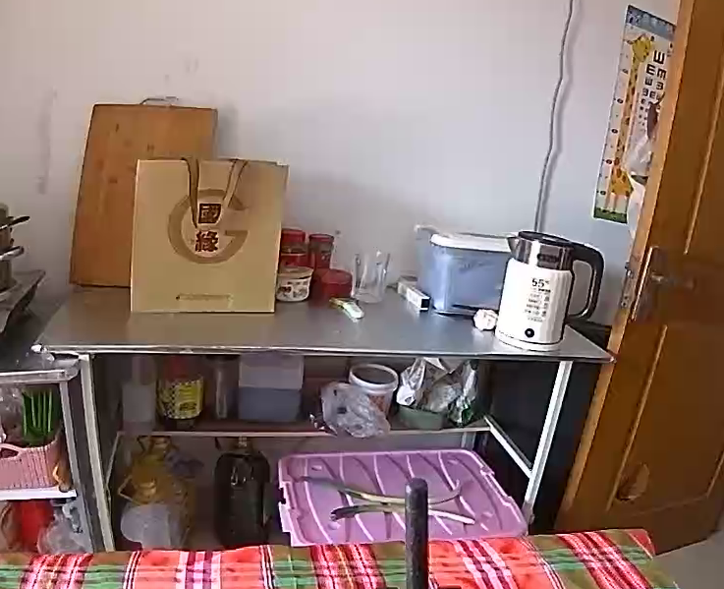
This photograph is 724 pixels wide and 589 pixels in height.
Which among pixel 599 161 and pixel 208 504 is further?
pixel 599 161

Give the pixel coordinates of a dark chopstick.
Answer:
(416,538)

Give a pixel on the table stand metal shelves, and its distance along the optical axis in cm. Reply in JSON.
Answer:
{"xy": [320, 336], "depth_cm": 120.0}

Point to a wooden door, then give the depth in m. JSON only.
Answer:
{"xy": [722, 223], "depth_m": 1.316}

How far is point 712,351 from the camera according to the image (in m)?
1.447

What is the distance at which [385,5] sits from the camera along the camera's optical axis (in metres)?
1.426

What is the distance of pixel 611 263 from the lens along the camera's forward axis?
1737mm

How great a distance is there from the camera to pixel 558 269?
1209mm

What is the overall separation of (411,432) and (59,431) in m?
0.874

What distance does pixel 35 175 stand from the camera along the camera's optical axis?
1333mm

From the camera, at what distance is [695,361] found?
4.696 ft

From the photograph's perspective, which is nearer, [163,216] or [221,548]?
[163,216]

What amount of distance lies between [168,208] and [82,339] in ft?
1.001

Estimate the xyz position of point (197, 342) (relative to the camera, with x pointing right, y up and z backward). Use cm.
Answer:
(-30.4, -8.0, -109.5)

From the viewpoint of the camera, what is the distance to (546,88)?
1572mm

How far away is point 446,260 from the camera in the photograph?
1415mm

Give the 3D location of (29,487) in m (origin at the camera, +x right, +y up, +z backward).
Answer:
(-0.675, -0.339, -1.036)

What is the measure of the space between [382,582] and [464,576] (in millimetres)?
89

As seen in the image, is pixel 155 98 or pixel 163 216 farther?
pixel 155 98

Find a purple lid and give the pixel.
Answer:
[393,484]

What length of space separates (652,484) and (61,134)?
1843 mm
